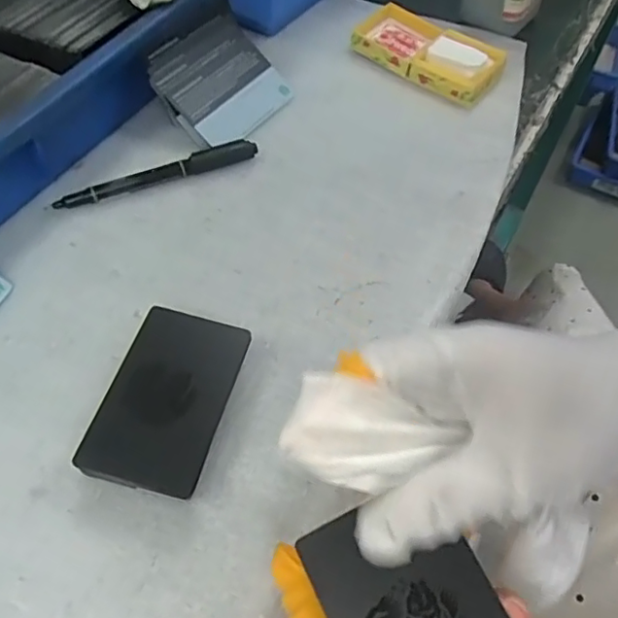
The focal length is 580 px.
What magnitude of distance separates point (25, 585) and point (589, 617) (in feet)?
1.146

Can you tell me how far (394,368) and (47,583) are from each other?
0.178 metres

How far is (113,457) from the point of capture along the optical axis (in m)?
0.253

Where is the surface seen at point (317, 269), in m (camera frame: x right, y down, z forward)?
(0.005, -0.023, 0.340)

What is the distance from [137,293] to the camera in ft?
1.082

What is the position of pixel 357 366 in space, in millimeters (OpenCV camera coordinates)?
(16, 20, 199)

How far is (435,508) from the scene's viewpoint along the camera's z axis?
0.632 feet

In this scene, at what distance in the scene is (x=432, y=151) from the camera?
39.8 centimetres

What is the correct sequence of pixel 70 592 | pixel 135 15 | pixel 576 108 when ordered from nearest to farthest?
1. pixel 70 592
2. pixel 135 15
3. pixel 576 108

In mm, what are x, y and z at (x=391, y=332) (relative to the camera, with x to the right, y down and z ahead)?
(45, 13, 320)

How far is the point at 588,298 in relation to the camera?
0.596 meters

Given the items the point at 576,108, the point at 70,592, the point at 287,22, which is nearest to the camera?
the point at 70,592

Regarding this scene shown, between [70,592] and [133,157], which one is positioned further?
[133,157]

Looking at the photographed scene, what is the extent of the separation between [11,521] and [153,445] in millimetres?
73

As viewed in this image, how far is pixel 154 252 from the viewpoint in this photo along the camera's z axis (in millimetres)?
345

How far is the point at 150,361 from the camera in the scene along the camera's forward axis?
0.277m

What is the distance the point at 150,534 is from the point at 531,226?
1.250 metres

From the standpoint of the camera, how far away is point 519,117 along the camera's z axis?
42.2cm

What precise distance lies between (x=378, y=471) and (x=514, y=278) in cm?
115.0

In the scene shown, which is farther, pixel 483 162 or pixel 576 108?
pixel 576 108

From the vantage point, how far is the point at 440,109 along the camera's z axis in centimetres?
42.3

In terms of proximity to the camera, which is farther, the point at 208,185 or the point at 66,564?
the point at 208,185

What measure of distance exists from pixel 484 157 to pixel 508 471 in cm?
26.4
